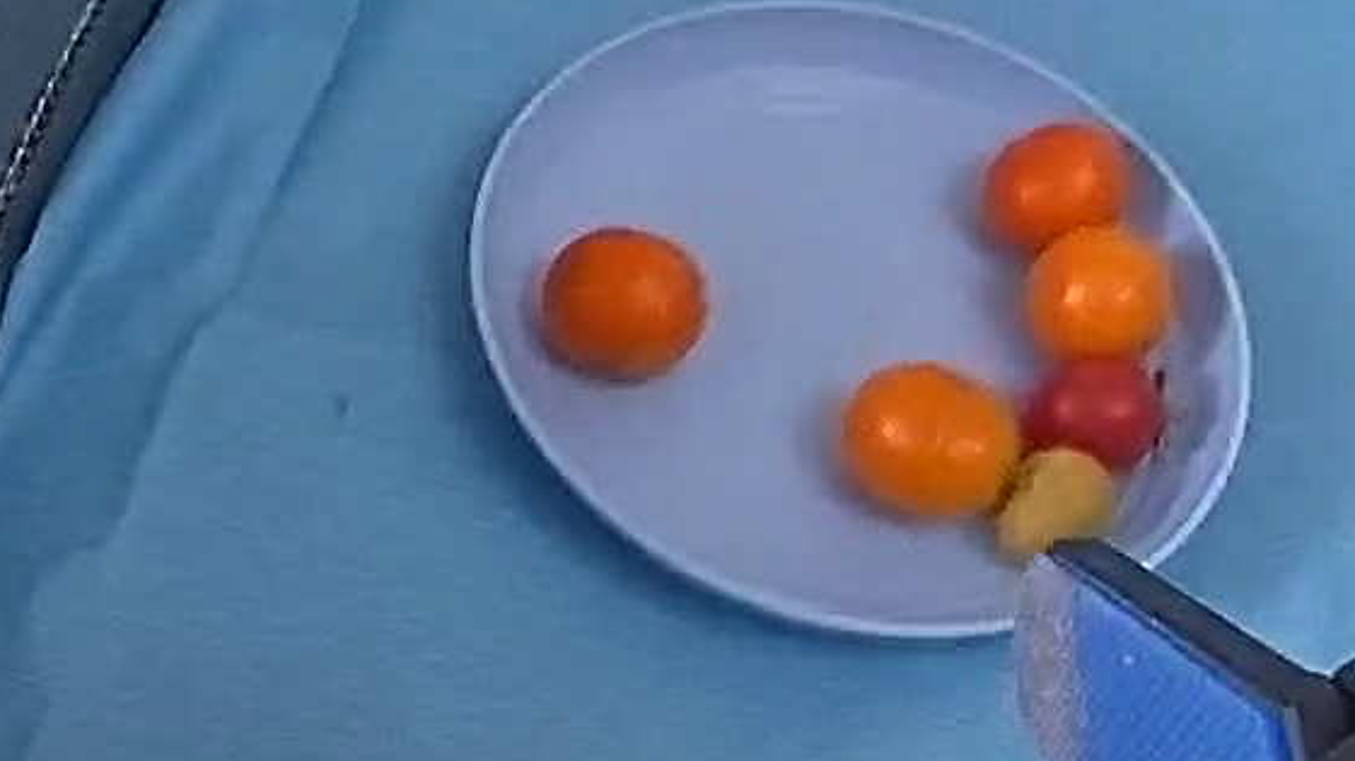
Exceeds 2 cm in width: the round fruit near [619, 310]?
Yes.

Could you check which is nearer to the camera, the lilac plate or the blue sheet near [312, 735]?
The blue sheet.

Estimate the true distance between the blue sheet near [312, 735] and the lilac plate near [807, 146]. Answer in cm. A rough figure will do.
21 cm.

